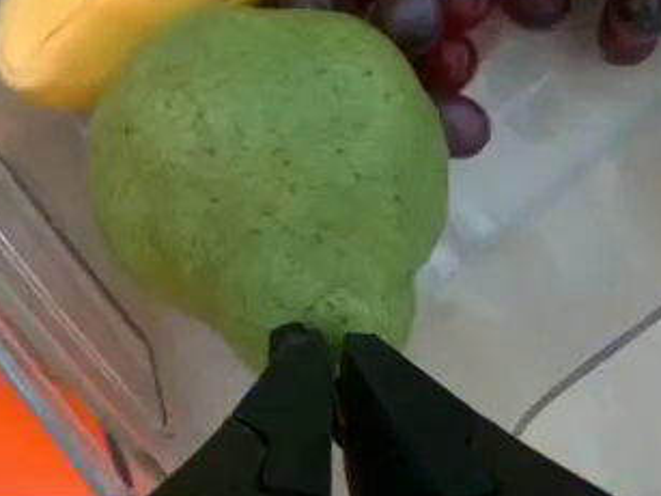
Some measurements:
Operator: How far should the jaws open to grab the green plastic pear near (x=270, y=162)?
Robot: Approx. 66 mm.
